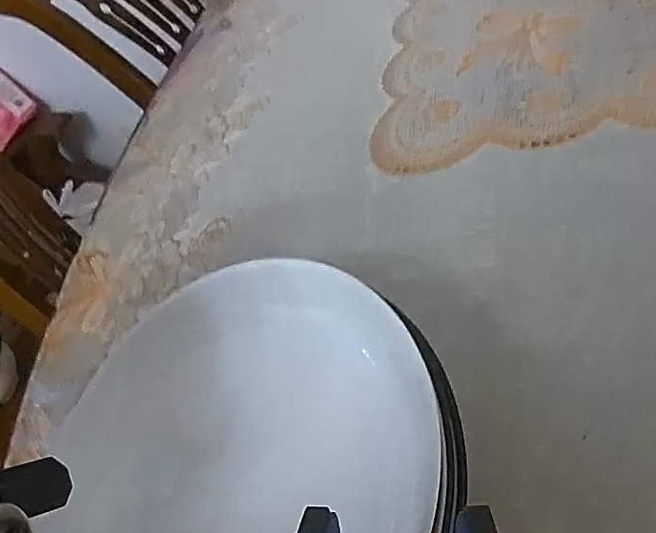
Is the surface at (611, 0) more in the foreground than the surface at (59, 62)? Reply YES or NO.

YES

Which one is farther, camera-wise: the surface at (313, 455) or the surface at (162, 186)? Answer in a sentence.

Seen from the camera, of the surface at (313, 455) and the surface at (162, 186) the further one is the surface at (162, 186).

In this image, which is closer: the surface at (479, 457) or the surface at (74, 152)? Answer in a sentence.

Looking at the surface at (479, 457) and the surface at (74, 152), what sits nearer the lens is the surface at (479, 457).

